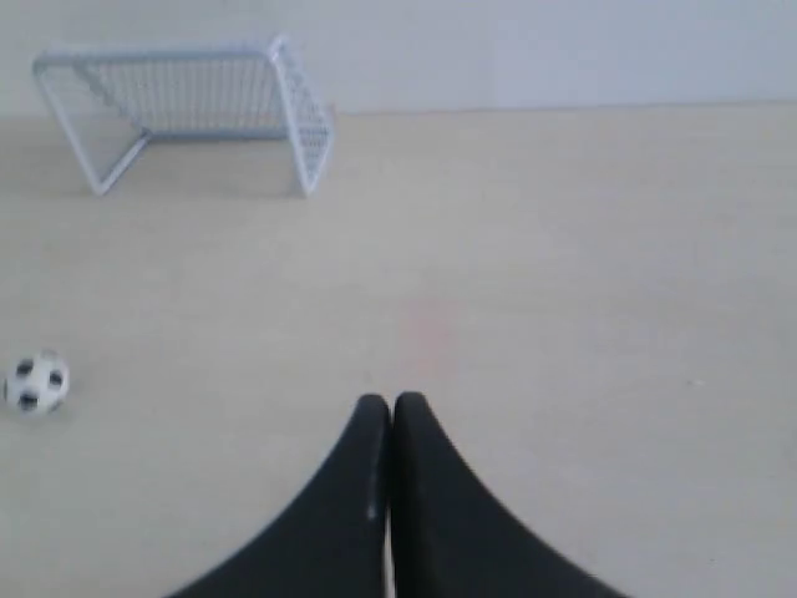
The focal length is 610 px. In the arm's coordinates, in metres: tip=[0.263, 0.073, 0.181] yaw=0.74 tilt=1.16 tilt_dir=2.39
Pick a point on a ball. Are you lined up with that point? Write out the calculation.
Ball: at (37, 385)
Where the gripper would land, going straight down: below the picture
Gap right in the picture ≈ -0.258 m
Gap up in the picture ≈ 0.169 m
Picture right, in the arm's axes = (cos(yaw), sin(yaw)) = (cos(0.74), sin(0.74)) = (0.738, 0.674)
Picture up, in the arm's axes = (-sin(yaw), cos(yaw)) = (-0.674, 0.738)
Move = gap right × picture right + gap up × picture up = -0.258 × (0.738, 0.674) + 0.169 × (-0.674, 0.738) = (-0.304, -0.049) m
New position = tip + move = (0.263, 0.073) + (-0.304, -0.049) = (-0.041, 0.024) m
Distance to move = √((-0.304)² + (-0.049)²) = 0.308 m
Lined up (within 0.02 m)? 0.308 ≥ 0.02, so no
